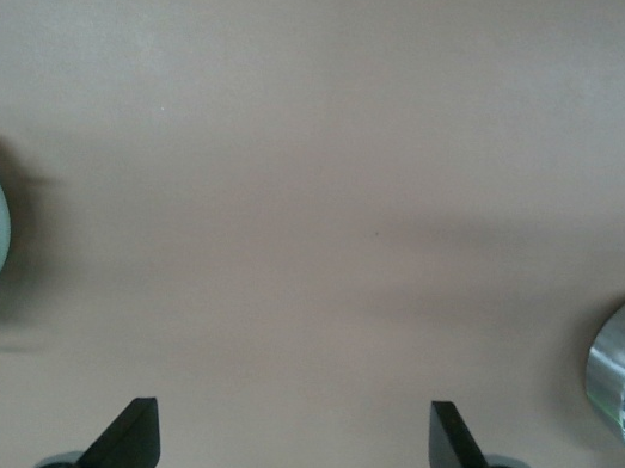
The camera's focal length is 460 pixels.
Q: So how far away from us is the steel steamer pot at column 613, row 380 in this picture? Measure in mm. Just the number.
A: 520
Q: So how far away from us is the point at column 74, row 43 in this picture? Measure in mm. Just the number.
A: 499
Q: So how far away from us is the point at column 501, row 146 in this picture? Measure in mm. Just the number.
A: 514
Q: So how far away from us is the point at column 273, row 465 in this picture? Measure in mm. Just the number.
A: 623
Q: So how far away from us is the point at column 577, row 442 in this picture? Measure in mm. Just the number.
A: 605
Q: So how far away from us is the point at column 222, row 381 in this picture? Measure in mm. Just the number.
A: 593
